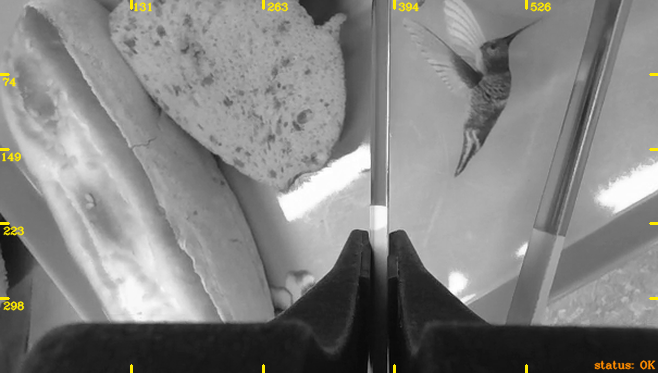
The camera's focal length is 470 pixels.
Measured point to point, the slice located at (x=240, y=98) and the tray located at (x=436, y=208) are 3.7 in apart.
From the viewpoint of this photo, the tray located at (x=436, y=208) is 8.0 in away.
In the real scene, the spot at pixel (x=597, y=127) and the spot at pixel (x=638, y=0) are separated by 1.9 in, point to point.
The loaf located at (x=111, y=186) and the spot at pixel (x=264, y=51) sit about 3.3 in from each other.
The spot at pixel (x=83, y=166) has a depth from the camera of 8.2 in.
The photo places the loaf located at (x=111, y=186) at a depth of 8.0 in.
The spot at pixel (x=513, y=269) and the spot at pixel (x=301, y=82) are 4.7 in apart.
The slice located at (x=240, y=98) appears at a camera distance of 7.8 in.
